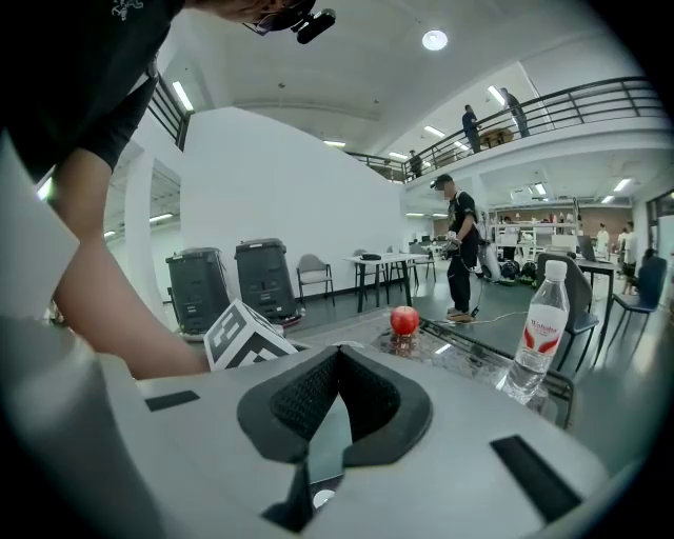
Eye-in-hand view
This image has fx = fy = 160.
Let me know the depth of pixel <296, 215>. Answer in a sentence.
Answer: It's about 7.7 ft away.
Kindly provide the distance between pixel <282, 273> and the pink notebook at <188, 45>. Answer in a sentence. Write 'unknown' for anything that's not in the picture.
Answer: unknown
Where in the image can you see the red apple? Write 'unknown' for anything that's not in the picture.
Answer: <402, 320>
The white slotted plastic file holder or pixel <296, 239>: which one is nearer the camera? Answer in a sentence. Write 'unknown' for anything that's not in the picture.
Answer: unknown
